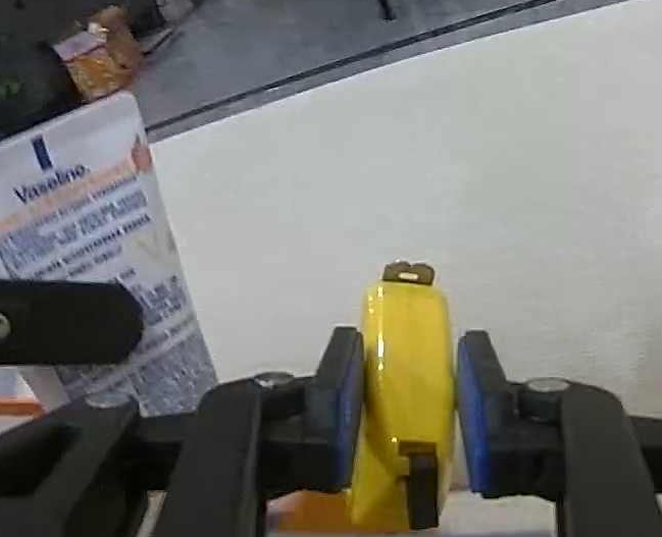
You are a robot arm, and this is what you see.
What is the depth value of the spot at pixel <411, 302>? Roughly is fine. 5 in
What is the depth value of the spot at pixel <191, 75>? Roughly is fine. 101 in
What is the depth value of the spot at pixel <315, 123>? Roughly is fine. 18 in
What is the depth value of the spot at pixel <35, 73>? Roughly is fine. 109 in
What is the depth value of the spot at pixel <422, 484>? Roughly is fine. 5 in
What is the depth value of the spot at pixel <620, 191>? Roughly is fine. 12 in
